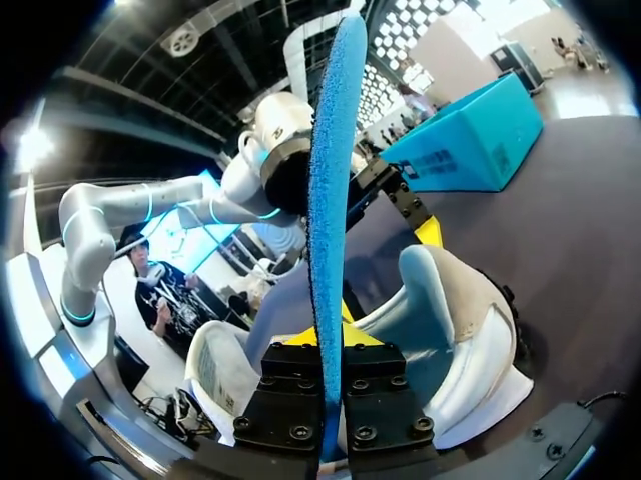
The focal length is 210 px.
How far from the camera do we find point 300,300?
509mm

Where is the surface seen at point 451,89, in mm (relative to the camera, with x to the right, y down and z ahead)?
(3152, -4243, 3873)

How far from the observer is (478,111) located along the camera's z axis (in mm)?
213

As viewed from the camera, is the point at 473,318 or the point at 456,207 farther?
the point at 456,207

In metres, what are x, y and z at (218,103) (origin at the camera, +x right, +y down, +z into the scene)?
(-3.246, -3.996, 4.241)

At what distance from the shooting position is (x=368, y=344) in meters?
0.086

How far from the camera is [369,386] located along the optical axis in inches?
2.50

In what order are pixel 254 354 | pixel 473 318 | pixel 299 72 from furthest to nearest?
pixel 299 72
pixel 254 354
pixel 473 318

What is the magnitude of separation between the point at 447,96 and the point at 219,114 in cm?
658.2

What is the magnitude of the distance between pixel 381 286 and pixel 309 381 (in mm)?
260

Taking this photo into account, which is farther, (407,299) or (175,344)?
(175,344)

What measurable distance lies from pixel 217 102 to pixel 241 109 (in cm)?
95.9

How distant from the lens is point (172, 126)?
3.550 m

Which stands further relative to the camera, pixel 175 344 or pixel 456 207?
pixel 175 344

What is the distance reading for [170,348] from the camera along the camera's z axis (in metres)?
2.070

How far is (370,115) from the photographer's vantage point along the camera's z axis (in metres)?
6.214

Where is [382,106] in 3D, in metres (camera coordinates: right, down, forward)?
(1.587, -4.687, 5.841)

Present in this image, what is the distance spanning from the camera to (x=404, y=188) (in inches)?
6.80

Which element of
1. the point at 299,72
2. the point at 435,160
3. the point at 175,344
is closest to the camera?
the point at 435,160

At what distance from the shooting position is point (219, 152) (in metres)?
5.655

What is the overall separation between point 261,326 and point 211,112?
21.124 feet

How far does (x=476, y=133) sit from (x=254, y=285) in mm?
4186

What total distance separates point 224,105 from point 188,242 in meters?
5.312
